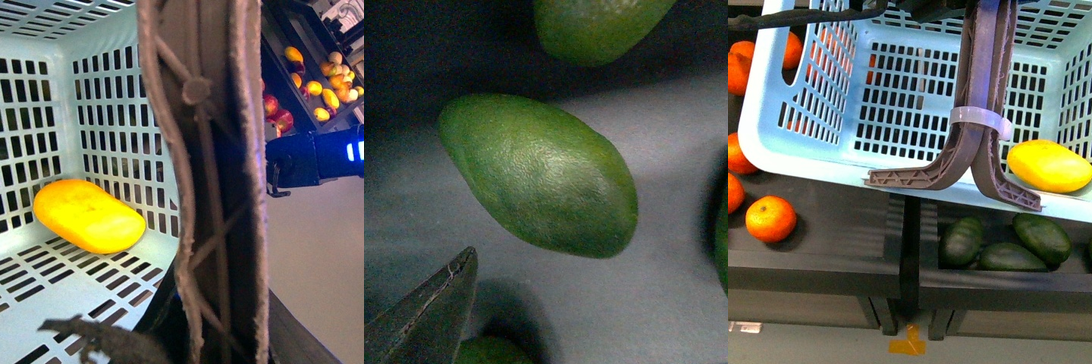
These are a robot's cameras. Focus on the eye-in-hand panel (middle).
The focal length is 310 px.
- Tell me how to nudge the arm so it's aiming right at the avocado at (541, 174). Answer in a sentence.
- You'd go 2.2 centimetres to the left and 1.9 centimetres up.
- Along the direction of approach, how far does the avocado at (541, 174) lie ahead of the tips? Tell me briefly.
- Something like 2.3 centimetres.
